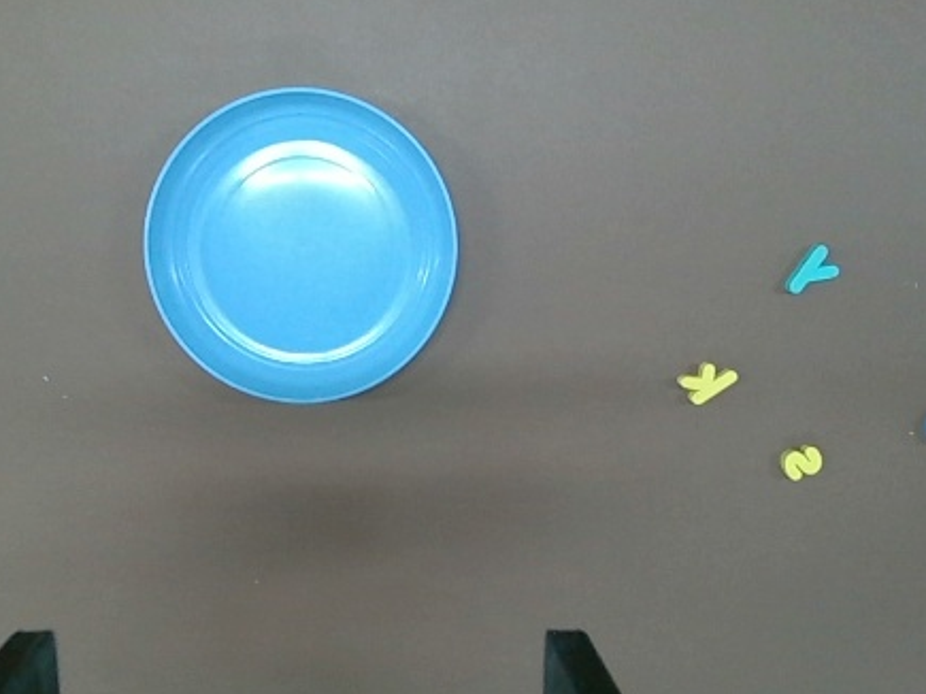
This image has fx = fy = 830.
Need the left-right offset of the blue plate at 299,220 wrt the fingertips.
Answer:
2.7 cm to the left
Based on the wrist camera, what up or down move of the end effector aligns it with the blue plate at 299,220?
Answer:
10.5 cm up
